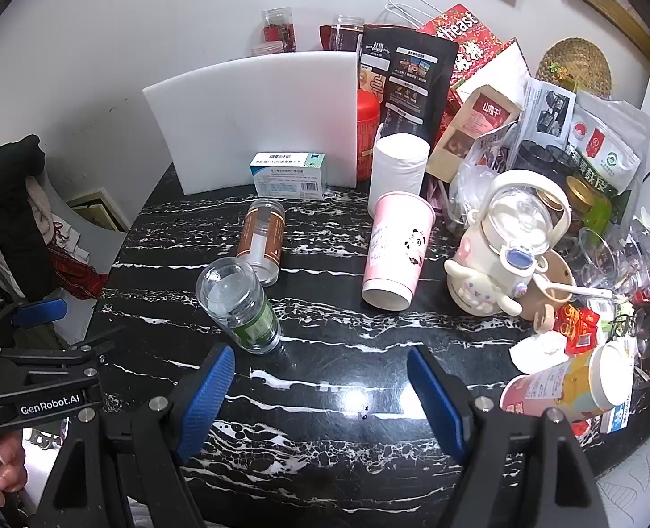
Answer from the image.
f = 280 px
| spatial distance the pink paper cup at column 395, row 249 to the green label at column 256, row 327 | 0.181 m |
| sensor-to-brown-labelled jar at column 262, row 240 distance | 0.354 m |
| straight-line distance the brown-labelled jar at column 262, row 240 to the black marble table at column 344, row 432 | 0.259 m |
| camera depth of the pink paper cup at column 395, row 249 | 0.318 m |
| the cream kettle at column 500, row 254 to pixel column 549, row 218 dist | 0.076 m |
